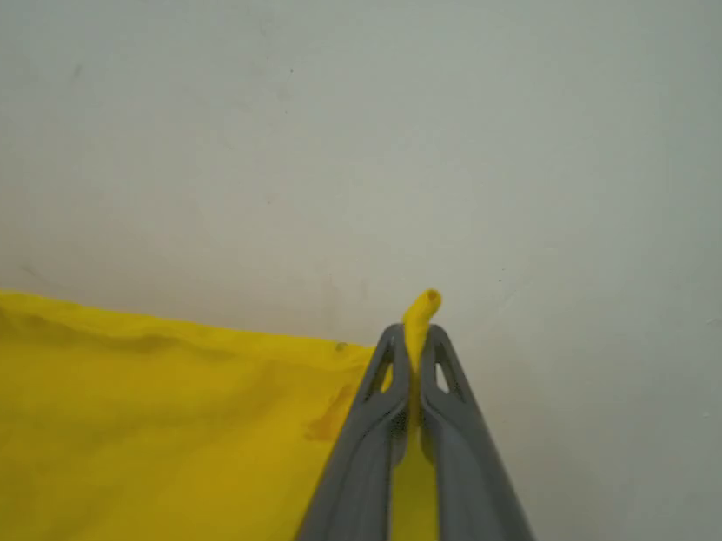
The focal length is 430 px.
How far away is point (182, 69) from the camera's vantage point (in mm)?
186

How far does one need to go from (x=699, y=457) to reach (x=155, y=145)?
0.907 feet

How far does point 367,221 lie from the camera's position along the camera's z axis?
0.589 feet

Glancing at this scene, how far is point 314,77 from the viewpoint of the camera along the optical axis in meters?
0.175

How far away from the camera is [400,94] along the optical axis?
0.556 feet

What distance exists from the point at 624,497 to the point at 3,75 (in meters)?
0.340

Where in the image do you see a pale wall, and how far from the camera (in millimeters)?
(645, 145), 154 millimeters

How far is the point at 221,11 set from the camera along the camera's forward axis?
0.178 metres

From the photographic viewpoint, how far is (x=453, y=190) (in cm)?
17.1

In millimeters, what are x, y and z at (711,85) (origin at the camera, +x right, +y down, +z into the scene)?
(132, -71, 146)

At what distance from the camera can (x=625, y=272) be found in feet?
0.532

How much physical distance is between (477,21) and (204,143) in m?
0.120

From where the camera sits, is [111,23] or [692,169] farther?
[111,23]

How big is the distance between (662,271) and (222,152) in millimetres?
187

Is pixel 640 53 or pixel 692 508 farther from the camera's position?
pixel 692 508

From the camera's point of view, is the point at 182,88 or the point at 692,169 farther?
the point at 182,88

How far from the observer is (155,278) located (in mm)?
192

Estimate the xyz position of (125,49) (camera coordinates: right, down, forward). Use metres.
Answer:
(-0.097, -0.092, 0.189)
